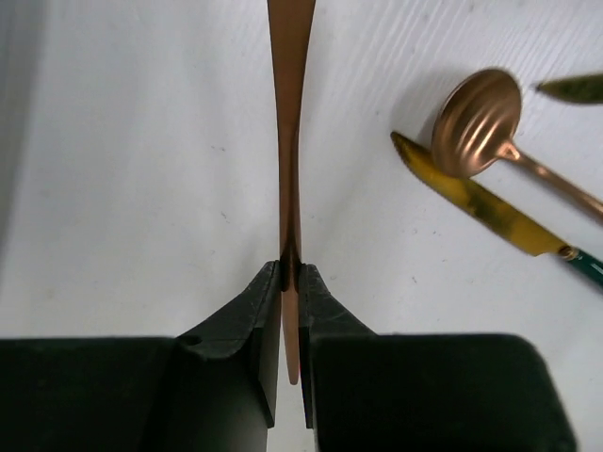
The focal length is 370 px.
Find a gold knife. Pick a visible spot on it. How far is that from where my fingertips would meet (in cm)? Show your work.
Where the fingertips would meet: pixel (289, 271), depth: about 14.9 cm
Gold knife: pixel (465, 193), depth: about 18.5 cm
Forward = object depth - fingertip depth = 18.5 - 14.9 = 3.6 cm
Right of the fingertips: about 8.7 cm
Down from the fingertips: about -3.5 cm
Straight-line distance = sqrt(forward^2 + right^2 + down^2) = sqrt(3.6^2 + 8.7^2 + (-3.5)^2) = 10.0 cm
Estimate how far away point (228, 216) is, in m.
0.192
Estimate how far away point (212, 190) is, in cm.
18.7
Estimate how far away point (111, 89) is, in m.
0.170
